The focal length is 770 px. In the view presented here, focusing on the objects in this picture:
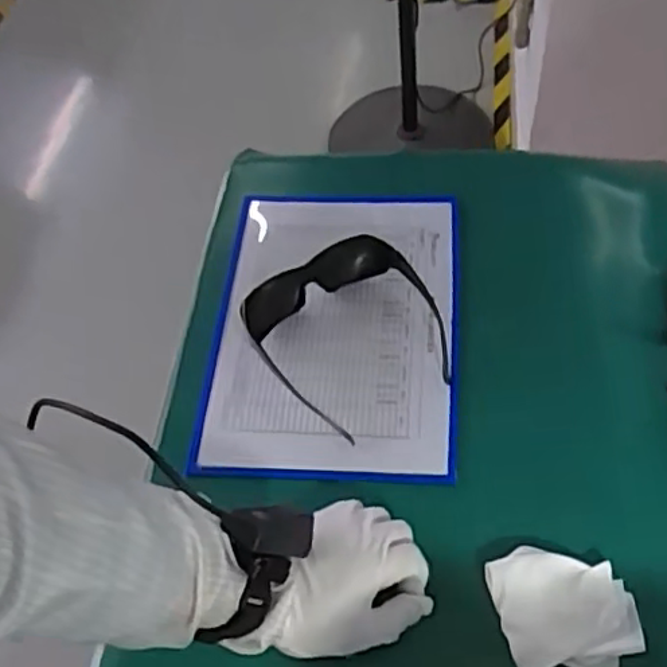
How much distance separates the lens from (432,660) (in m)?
0.544

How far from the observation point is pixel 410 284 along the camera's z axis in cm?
71.2

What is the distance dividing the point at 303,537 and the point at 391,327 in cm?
23.5

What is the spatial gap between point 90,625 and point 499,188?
1.848 ft

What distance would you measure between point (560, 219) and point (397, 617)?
41.8 centimetres

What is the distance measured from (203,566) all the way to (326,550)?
0.114m

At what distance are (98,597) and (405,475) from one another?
0.930ft

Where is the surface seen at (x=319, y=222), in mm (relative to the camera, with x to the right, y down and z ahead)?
(-14, -113, 784)

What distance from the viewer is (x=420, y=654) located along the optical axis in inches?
21.62

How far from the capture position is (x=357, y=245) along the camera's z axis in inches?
27.15

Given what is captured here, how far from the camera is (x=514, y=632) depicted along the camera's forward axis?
0.530 metres

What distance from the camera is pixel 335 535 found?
56.1 cm

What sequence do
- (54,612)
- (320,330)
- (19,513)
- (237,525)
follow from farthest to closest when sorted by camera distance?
(320,330) → (237,525) → (54,612) → (19,513)

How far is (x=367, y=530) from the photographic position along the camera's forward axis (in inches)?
22.20

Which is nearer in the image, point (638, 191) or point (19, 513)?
point (19, 513)

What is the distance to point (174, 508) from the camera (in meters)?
0.455

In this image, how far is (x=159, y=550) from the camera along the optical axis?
42.6 centimetres

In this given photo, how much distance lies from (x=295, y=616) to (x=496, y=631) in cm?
14.4

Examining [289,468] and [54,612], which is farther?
[289,468]

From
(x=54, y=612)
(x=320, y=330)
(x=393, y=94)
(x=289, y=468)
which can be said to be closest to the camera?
(x=54, y=612)

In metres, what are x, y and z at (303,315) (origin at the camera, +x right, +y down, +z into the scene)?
(-0.028, -0.017, 0.722)

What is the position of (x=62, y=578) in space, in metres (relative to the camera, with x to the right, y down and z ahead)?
(-0.127, 0.115, 0.371)

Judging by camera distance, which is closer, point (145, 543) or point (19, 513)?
point (19, 513)
